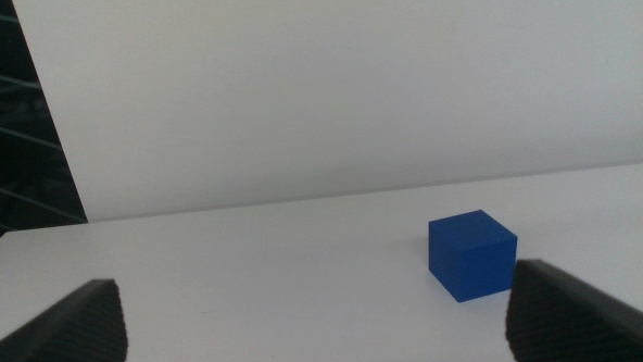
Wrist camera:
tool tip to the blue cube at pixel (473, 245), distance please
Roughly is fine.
301 millimeters
